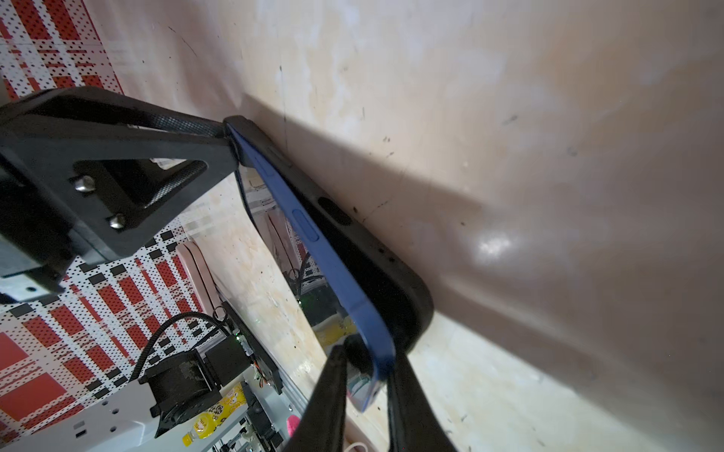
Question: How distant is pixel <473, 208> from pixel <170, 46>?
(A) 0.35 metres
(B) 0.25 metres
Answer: B

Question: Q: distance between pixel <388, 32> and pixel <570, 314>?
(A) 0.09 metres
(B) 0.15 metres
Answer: A

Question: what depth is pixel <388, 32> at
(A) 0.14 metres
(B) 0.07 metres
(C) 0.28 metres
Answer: B

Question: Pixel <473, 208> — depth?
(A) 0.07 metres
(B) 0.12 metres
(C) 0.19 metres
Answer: A

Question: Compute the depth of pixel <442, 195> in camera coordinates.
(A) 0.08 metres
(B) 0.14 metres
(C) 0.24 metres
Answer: A

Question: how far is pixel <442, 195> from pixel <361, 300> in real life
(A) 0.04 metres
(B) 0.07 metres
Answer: A

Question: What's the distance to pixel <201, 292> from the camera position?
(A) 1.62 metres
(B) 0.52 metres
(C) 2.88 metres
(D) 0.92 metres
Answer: B

